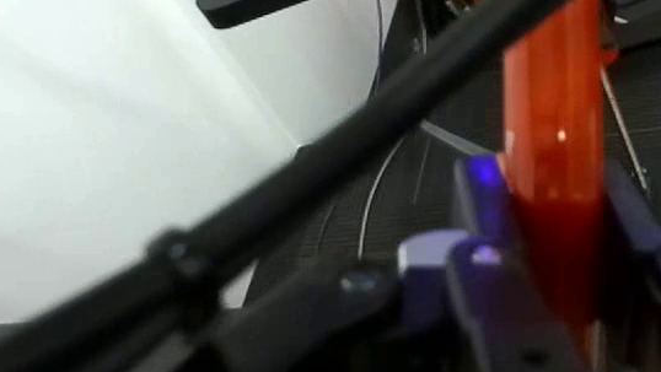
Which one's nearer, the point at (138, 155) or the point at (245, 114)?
The point at (138, 155).
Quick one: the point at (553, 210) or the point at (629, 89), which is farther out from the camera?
The point at (629, 89).
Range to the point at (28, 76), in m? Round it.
~1.2 m.
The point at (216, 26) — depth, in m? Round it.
~0.5 m.
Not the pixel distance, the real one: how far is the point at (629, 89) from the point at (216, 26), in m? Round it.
~1.2 m.
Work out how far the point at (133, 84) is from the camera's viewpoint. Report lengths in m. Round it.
~1.4 m.
